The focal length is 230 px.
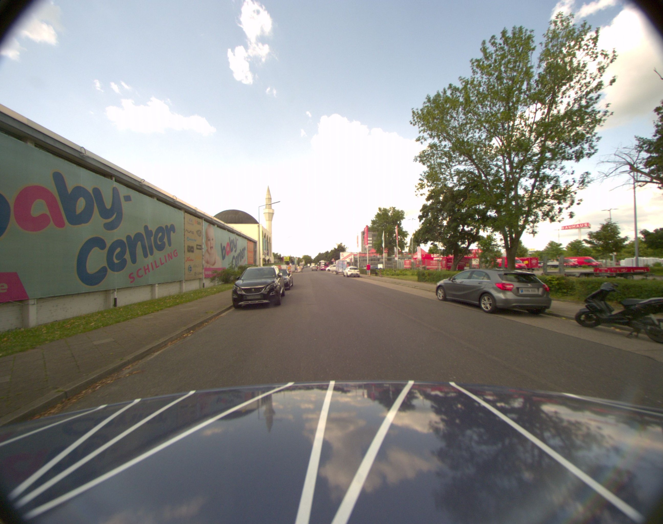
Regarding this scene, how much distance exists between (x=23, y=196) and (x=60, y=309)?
4.84 metres

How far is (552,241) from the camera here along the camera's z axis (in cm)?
6668

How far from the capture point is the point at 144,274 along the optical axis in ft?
49.7

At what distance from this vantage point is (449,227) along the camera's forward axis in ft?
84.6

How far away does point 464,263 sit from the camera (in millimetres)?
33771

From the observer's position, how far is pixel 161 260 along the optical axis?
16.9 m

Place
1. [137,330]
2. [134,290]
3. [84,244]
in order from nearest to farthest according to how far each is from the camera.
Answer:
[137,330] < [84,244] < [134,290]

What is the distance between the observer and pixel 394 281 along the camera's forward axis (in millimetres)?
23333

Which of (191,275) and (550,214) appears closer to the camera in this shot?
(550,214)

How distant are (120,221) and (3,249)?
5.44 meters

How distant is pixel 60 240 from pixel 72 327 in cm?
582

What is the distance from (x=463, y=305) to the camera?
8665 millimetres

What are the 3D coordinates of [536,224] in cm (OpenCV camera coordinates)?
(1733, -344, 1980)

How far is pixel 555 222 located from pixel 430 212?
38.9 feet

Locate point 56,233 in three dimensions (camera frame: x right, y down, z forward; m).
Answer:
(-11.73, -1.33, 9.89)

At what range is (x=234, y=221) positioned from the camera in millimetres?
58954

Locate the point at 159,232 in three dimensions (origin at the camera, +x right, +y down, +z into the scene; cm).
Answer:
(-1252, -229, 1688)

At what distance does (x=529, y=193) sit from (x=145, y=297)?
96.9 ft

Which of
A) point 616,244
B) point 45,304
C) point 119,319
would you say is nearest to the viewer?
point 119,319

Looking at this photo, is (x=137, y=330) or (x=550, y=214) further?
(x=550, y=214)

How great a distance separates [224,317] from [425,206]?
2768 centimetres

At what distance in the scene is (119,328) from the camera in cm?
651

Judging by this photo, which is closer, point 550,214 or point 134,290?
point 134,290
